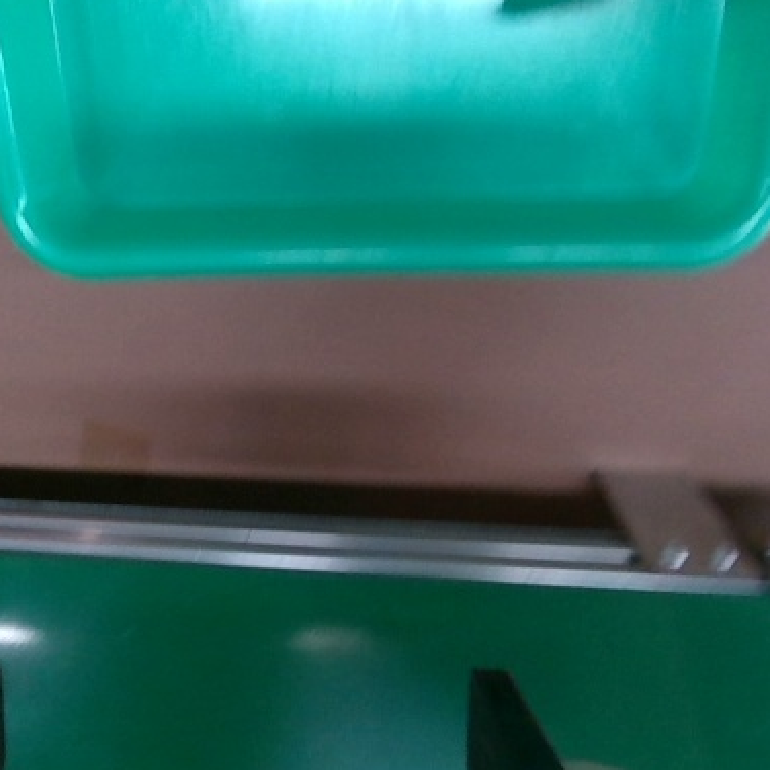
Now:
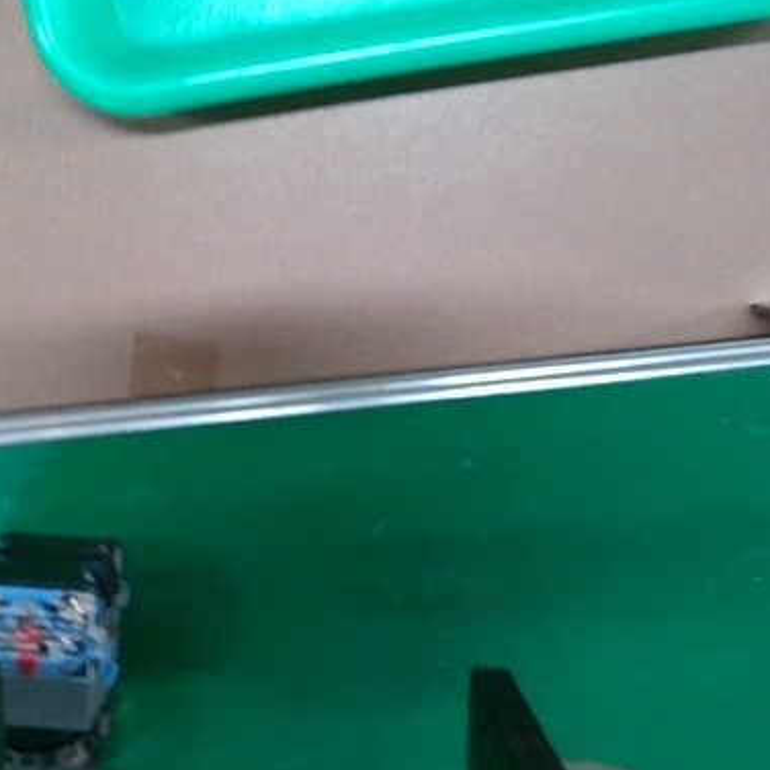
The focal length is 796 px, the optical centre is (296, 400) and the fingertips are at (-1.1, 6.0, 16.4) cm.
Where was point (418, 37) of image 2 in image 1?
[330, 247]
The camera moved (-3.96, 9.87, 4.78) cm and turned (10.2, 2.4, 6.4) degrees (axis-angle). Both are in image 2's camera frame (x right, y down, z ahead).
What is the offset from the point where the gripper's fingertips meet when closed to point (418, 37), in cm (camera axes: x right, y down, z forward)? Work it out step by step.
Same point in image 1: (330, 247)
Lens distortion: small
Corrected for the turn = (330, 247) rotated by (-10.2, -2.4, -6.4) degrees = (287, 389)
Parallax in y = 389 - 37 = 352 px
Pixels from centre = 389 - 400 = -11 px
Depth = (focal length * move down - pixels from centre * move ahead) / parallax = (796 * 9.87 - (-11) * 4.78) / 352 = (7856.52 - (-52.58)) / 352 = 7909.1 / 352 = 22.5 cm
Right of the camera = (x - centre x) * depth / focal length = (418 - 296) * 22.5 / 796 = 3.4 cm
Down from the camera = (y - centre y) * depth / focal length = (37 - 400) * 22.5 / 796 = -10.3 cm
From the fingertips = (right, down, depth) - fingertips = (3.4, -10.3, 22.5) - (-1.1, 6.0, 16.4) = (4.5, -16.3, 6.1) cm
Between the fingers? no
